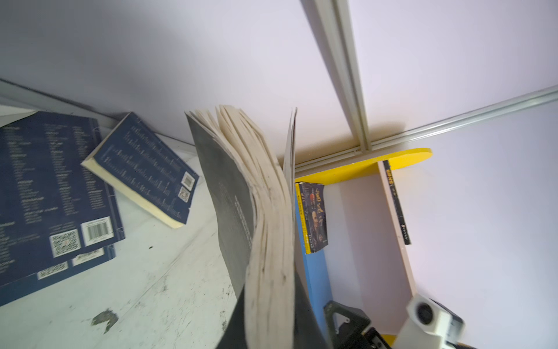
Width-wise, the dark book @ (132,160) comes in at 13 centimeters.
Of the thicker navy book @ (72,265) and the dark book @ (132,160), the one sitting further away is the dark book.
